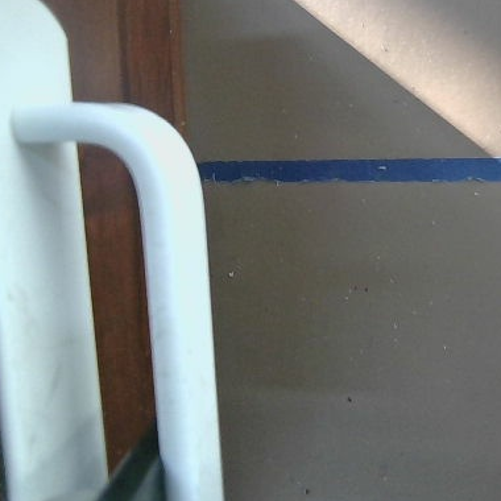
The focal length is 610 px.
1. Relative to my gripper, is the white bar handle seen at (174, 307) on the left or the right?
left
